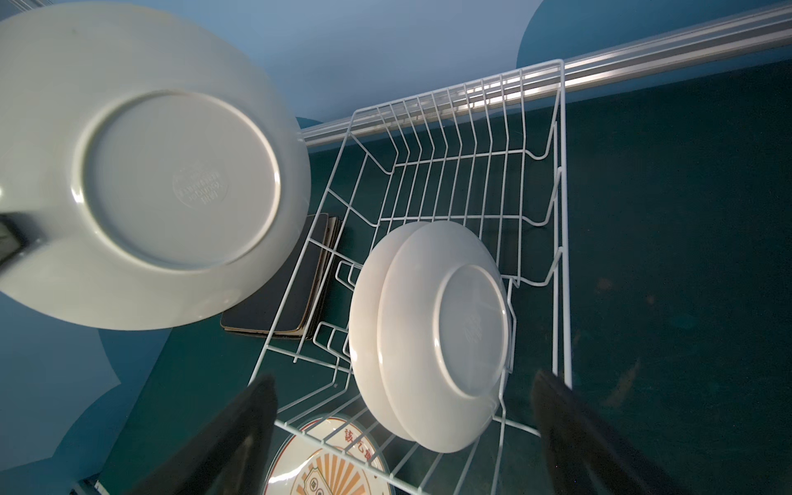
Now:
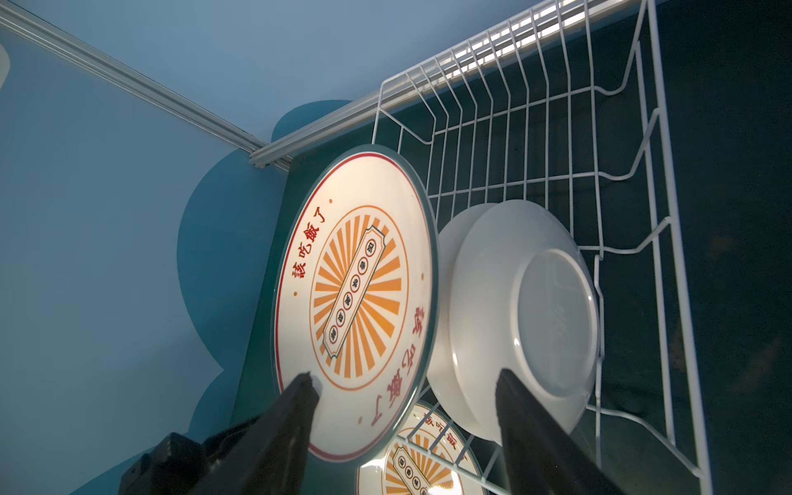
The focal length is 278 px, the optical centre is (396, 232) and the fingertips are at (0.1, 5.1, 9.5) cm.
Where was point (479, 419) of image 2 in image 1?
[399, 418]
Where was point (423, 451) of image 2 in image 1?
[338, 452]
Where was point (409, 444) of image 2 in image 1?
[325, 447]
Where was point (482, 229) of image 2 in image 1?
[417, 241]
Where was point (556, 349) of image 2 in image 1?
[472, 357]
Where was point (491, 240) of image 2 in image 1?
[424, 251]
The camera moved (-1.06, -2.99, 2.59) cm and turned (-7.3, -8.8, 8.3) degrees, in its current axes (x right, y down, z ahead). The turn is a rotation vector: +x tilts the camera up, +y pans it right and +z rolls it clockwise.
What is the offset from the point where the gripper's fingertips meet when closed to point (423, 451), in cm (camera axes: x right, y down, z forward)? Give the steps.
In image 1: (338, 452)
Lens distortion: small
With the camera's turn undone = (338, 452) rotated by (7.3, 8.8, -8.3) degrees = (411, 400)
Parallax in y = 400 - 451 = -51 px
Pixels from centre = 400 - 232 = 168 px
Depth = (focal length * move down - pixels from centre * move ahead) / parallax = (278 * (-2.99) - 168 * 2.59) / (-51) = (-831.22 - 435.12) / (-51) = -1266.34 / (-51) = 24.8 cm
Right of the camera: about 2.4 cm
Down from the camera: about 18.3 cm
From the fingertips = (right, down, depth) - fingertips = (2.4, 18.3, 24.8) - (0.1, 5.1, 9.5) = (2.3, 13.2, 15.3) cm
Is that point where the fingertips would close? no
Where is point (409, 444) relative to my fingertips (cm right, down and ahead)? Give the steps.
In image 1: (325, 447)
Lens distortion: small
With the camera's turn undone = (325, 447) rotated by (7.3, 8.8, -8.3) degrees = (399, 396)
Parallax in y = 396 - 444 = -48 px
Pixels from centre = 396 - 232 = 164 px
Depth = (focal length * move down - pixels from centre * move ahead) / parallax = (278 * (-2.99) - 164 * 2.59) / (-48) = (-831.22 - 424.76) / (-48) = -1255.98 / (-48) = 26.2 cm
Right of the camera: about 1.2 cm
Down from the camera: about 18.7 cm
From the fingertips = (right, down, depth) - fingertips = (1.2, 18.7, 26.2) - (0.1, 5.1, 9.5) = (1.1, 13.6, 16.7) cm
Is that point where the fingertips would close? no
